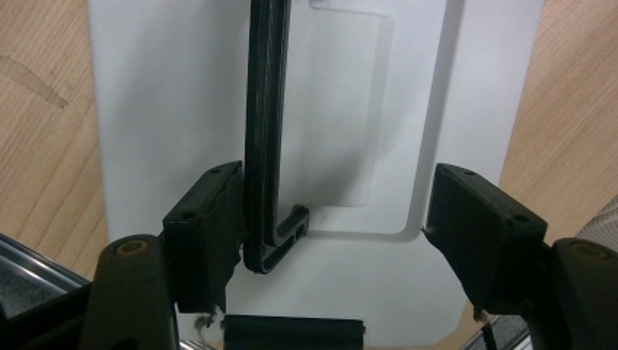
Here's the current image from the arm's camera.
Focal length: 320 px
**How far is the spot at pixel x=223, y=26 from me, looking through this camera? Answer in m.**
0.128

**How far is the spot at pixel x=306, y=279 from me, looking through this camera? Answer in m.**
0.154

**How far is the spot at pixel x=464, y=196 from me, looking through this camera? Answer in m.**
0.083

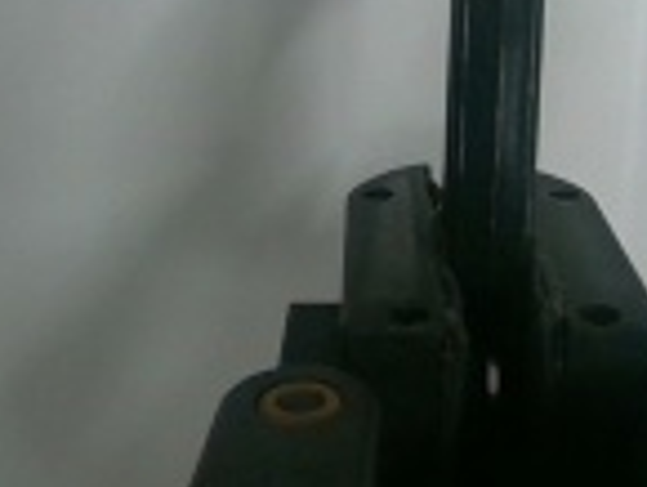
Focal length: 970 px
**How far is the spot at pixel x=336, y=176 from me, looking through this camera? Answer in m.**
0.171

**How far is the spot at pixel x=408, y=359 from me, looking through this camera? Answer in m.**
0.078

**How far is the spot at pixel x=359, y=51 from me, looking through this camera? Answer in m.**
0.165

